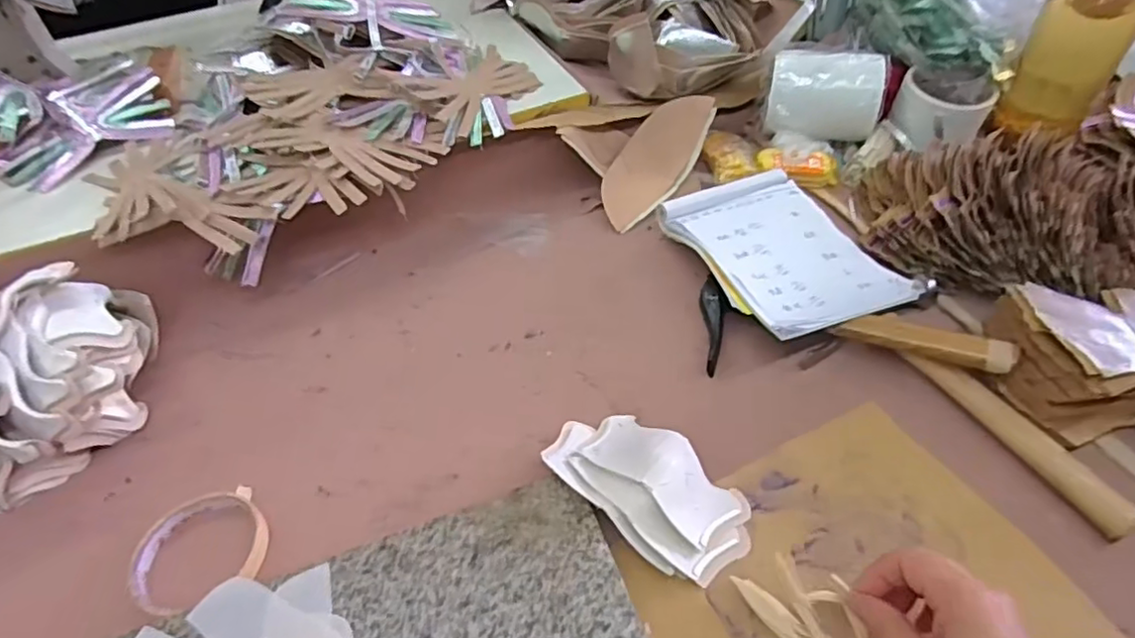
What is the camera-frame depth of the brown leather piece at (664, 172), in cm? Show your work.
Opposite edges: (711, 96), (613, 228)
Real size parallel to the image plane: about 17.7 cm
Size in the image = sqrt((711 - 613)^2 + (228 - 96)^2) = 164 px
Focal length: about 640 px
Depth = focal length * real size / size in the image = 640 * 17.7 / 164 = 69.1 cm
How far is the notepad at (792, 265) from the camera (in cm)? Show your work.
Opposite edges: (658, 209), (928, 287)
Real size parallel to the image plane: about 25.5 cm
Size in the image = sqrt((928 - 658)^2 + (287 - 209)^2) = 281 px
Depth = focal length * real size / size in the image = 640 * 25.5 / 281 = 58.1 cm
